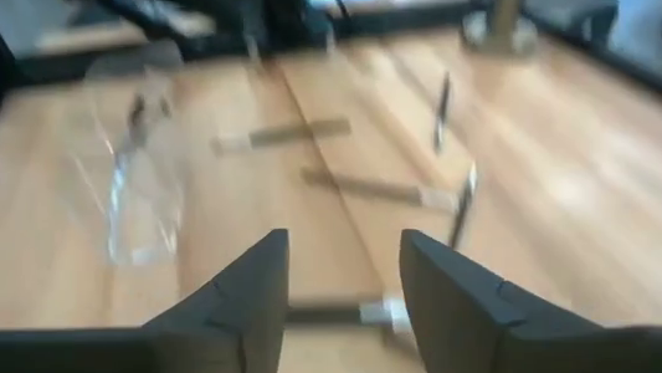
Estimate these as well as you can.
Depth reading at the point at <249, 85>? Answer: roughly 0.486 m
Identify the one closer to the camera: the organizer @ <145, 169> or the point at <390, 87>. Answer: the organizer @ <145, 169>
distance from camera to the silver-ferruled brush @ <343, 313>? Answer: roughly 0.267 m
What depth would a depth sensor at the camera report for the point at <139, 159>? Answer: roughly 0.382 m
